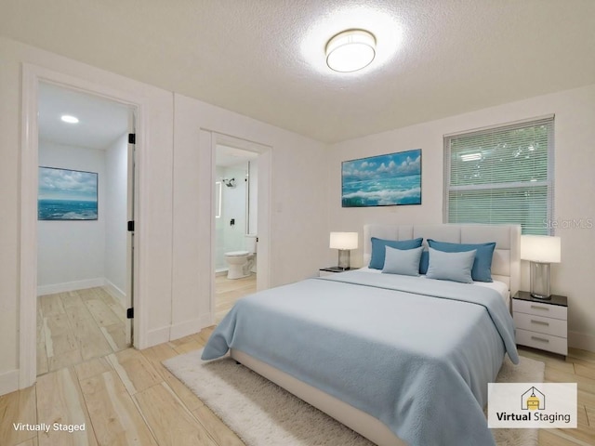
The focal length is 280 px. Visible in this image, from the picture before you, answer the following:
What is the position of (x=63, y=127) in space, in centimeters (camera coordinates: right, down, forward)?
(-315, -128, 373)

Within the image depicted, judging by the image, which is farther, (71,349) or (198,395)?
(71,349)

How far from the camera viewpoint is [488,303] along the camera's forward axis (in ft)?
6.56

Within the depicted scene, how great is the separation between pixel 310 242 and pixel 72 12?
343 centimetres

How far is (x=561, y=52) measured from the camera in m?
2.02

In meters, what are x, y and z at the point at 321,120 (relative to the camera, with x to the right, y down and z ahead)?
(0.30, -1.29, 3.49)

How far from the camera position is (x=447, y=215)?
11.2 ft

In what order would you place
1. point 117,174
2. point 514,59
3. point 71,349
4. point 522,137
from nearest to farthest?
point 514,59, point 71,349, point 522,137, point 117,174

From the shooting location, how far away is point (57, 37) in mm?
1914

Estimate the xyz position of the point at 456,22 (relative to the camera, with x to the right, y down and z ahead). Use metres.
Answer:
(1.00, -1.26, 1.74)

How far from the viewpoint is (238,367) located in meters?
2.20

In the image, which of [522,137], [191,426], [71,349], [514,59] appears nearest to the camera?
[191,426]

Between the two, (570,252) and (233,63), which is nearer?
(233,63)

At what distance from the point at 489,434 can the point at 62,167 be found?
5900 millimetres

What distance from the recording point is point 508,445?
1.45 metres

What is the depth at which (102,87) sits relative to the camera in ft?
7.64

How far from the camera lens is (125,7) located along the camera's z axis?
1.65 m

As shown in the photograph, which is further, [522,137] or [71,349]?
[522,137]

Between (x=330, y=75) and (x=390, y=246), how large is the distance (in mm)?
1982

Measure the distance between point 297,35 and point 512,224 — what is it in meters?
2.87

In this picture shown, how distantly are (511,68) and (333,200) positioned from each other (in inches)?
106

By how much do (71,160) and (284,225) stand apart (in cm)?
372

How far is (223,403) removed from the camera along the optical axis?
1.77 meters
